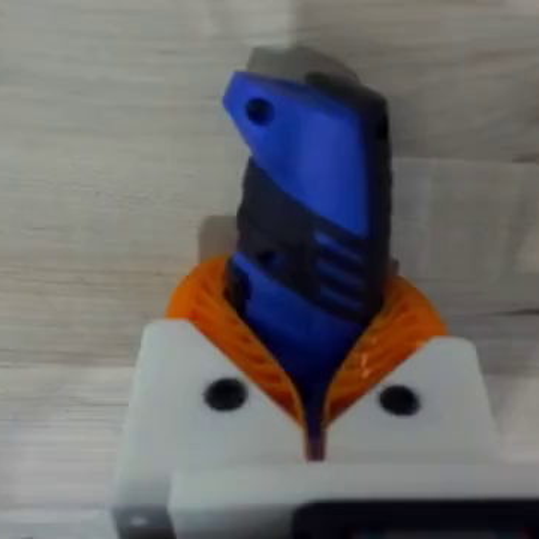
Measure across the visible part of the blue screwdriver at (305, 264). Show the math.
Physical span ~ 5.0 cm
Edge pixels: (229, 266), (386, 262)
Apparent span = sqrt((386 - 229)**2 + (266 - 262)**2) = 157 px
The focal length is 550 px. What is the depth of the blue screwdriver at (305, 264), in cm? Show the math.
Distance from the camera = focal length * physical span / apparent span = 550 * 5.0 / 157 = 17.5 cm
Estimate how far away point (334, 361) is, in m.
0.175
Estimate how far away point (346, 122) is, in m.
0.155
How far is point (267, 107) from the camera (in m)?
0.162
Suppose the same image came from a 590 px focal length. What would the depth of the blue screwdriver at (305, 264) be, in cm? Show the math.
Distance from the camera = focal length * physical span / apparent span = 590 * 5.0 / 157 = 18.8 cm
